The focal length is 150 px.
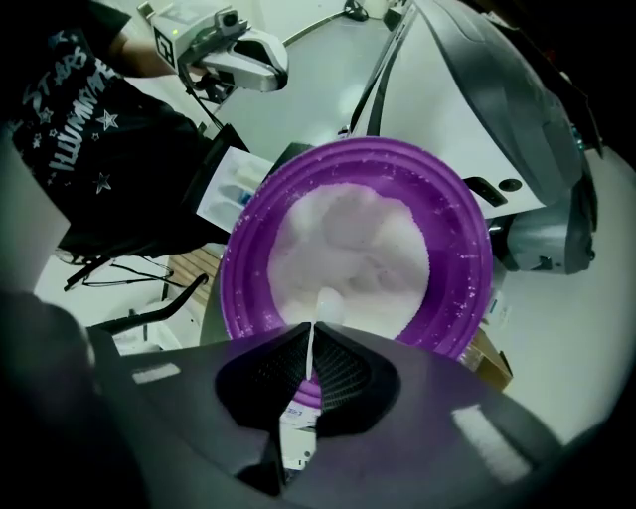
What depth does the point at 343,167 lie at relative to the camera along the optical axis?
8.0 centimetres

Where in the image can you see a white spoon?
[325,304]

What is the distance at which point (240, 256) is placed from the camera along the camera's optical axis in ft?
0.24

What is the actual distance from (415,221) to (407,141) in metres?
0.25

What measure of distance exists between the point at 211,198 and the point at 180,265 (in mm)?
1497

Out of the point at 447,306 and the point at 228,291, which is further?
the point at 447,306

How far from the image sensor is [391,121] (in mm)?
253

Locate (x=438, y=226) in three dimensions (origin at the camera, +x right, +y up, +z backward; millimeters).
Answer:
(98, 19, -100)

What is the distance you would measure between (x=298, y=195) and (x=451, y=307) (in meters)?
0.15

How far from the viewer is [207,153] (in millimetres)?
229

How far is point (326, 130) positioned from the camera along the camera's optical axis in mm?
972

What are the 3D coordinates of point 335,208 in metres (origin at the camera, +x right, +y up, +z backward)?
(0.015, 0.033, -0.114)

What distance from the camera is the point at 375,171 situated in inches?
3.42

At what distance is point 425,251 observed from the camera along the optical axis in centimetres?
12.4

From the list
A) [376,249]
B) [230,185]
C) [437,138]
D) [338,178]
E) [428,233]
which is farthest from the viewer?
[230,185]

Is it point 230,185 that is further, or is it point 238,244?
point 230,185

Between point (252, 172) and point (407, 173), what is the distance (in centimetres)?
29.6

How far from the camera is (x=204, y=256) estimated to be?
1.20 metres
